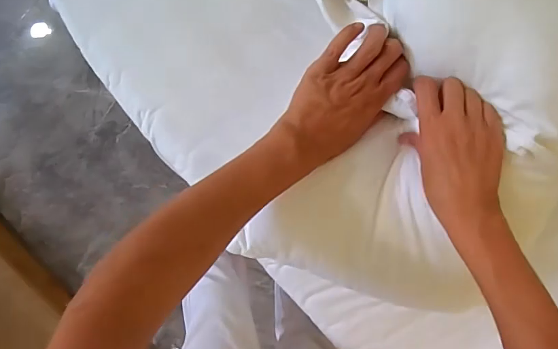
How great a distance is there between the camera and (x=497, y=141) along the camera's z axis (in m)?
0.37

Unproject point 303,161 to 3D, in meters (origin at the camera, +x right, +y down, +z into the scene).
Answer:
(0.025, -0.013, 0.421)

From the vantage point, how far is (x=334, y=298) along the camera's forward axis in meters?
0.63

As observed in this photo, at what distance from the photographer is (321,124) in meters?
0.42

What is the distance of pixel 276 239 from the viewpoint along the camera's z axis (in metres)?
0.47

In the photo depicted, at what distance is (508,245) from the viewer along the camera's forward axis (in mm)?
343

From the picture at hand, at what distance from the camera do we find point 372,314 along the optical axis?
640 millimetres

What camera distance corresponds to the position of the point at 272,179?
39.9cm

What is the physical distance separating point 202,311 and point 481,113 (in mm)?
528

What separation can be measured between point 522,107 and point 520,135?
0.03 metres

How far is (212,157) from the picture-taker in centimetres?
55.8

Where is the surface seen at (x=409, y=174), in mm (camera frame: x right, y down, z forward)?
(147, -2, 457)

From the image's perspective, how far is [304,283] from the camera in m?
0.62

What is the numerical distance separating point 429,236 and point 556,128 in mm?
190

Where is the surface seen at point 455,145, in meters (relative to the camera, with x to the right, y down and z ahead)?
(0.166, -0.032, 0.370)

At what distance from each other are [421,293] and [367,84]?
11.29 inches
